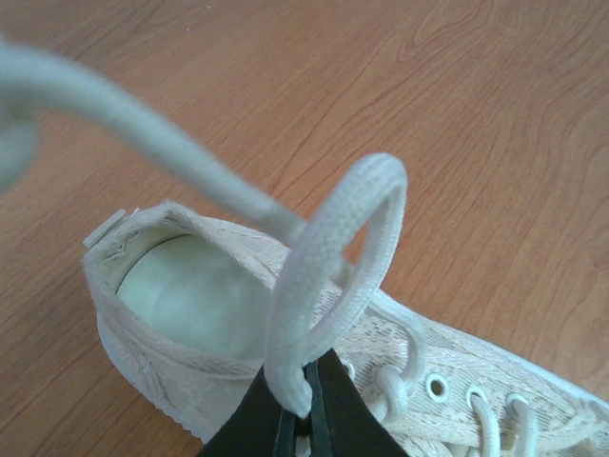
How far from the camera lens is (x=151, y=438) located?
0.160 metres

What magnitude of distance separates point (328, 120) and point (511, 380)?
0.625ft

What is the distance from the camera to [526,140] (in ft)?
0.836

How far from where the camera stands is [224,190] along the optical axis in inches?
8.68

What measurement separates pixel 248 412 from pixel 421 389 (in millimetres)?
78

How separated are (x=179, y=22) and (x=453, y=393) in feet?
1.089

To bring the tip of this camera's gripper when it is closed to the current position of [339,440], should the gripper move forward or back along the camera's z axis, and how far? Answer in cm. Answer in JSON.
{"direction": "back", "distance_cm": 4.3}

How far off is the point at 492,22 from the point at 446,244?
0.777ft

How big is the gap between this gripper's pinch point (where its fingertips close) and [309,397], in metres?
0.027

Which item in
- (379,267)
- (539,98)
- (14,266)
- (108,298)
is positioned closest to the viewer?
(379,267)

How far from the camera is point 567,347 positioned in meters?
0.185

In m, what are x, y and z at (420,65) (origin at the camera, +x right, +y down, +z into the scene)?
(0.094, -0.130, 0.291)

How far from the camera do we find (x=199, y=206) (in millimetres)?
220

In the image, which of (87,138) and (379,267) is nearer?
(379,267)

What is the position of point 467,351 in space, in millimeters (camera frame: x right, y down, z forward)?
(59, 43, 131)

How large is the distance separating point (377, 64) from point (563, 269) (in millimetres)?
194

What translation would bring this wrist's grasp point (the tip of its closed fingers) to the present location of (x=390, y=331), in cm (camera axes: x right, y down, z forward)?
(2.9, 0.0, 3.0)

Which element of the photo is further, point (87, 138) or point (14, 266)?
point (87, 138)

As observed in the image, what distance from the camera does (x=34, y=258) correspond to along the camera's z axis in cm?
20.0

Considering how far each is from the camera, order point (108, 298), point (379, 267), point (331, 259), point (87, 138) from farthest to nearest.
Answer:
point (87, 138), point (108, 298), point (379, 267), point (331, 259)

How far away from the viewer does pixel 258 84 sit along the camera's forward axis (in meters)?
0.274

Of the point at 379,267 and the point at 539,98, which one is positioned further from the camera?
the point at 539,98

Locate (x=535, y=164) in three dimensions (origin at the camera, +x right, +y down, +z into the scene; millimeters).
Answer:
(156, -44, 245)

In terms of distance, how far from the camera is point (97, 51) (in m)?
0.287

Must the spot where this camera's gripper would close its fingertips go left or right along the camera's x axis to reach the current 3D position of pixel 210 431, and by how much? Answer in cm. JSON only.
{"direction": "left", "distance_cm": 2.9}

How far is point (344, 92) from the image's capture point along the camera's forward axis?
0.272 meters

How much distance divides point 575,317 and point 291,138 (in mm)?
192
